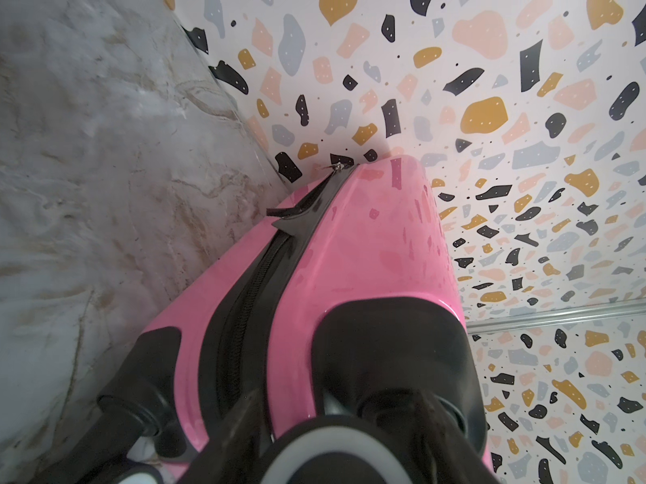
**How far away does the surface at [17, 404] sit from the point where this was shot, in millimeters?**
157 millimeters

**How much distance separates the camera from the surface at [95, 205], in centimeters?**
21.4 centimeters

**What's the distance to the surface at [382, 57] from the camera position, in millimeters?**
351 millimeters

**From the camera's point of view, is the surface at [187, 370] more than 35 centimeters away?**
nope

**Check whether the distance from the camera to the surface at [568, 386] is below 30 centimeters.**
nope

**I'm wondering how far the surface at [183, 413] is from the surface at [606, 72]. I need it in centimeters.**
55.6 centimeters

